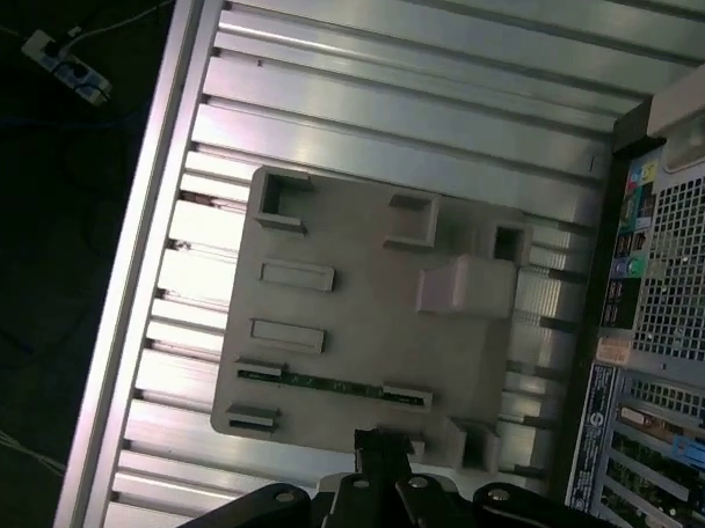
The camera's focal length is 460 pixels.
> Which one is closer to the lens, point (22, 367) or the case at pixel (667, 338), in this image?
case at pixel (667, 338)
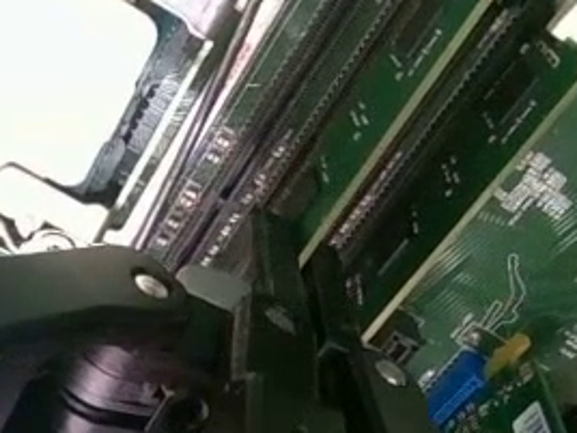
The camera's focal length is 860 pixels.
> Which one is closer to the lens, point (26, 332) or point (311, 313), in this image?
point (26, 332)
